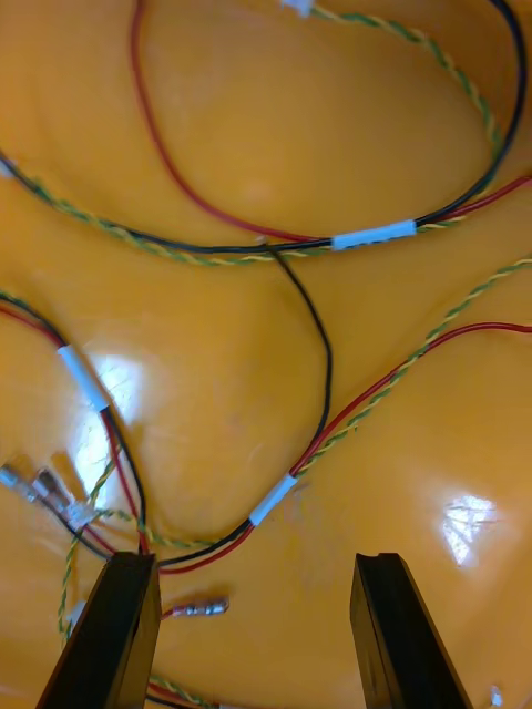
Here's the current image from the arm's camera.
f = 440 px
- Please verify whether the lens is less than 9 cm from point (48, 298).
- no
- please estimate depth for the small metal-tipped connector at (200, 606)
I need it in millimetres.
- Approximately 170 mm.
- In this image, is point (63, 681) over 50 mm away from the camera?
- yes
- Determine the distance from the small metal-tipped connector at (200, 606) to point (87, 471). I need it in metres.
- Best guess: 0.070 m.
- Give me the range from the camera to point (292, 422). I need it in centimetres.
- It's 14.8 cm away.
